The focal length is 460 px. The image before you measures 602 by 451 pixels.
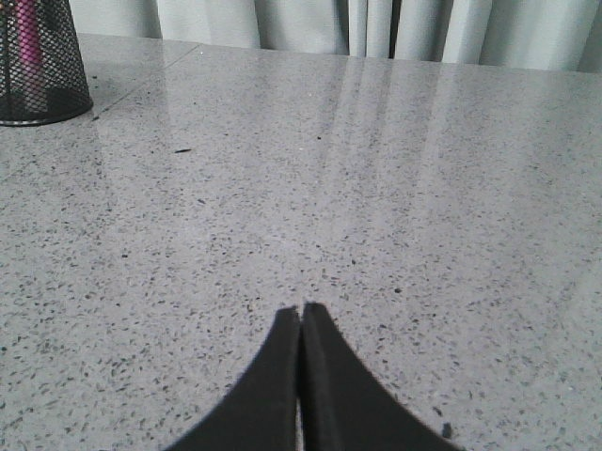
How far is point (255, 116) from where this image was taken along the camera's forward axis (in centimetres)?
39.3

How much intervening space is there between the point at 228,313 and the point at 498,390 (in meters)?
0.111

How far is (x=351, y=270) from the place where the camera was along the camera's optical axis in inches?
8.98

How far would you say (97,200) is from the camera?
0.270 m

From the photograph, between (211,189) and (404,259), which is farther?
(211,189)

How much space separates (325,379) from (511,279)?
177 millimetres

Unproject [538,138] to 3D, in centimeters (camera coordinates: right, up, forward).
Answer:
(19.1, 6.3, 37.8)

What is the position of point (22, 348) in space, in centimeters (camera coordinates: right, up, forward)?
(-11.0, -5.1, 18.0)

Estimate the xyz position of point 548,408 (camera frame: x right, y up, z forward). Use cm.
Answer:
(8.8, -7.0, 16.8)

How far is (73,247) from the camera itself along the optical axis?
9.17 inches

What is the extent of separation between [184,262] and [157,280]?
0.017 m

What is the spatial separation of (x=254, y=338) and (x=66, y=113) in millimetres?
276

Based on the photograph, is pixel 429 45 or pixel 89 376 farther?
pixel 429 45

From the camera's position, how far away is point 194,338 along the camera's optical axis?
0.188 metres

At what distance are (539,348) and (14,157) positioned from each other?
327 mm

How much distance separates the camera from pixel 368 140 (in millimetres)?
361

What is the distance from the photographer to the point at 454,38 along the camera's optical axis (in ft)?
1.904

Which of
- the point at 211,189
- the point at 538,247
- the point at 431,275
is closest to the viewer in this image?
the point at 431,275

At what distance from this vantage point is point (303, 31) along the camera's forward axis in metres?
0.619

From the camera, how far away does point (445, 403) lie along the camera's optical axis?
16.8cm

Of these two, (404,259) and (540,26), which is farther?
(540,26)

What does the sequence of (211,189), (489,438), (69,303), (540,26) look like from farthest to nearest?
(540,26)
(211,189)
(69,303)
(489,438)

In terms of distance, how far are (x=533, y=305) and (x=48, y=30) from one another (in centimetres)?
36.1
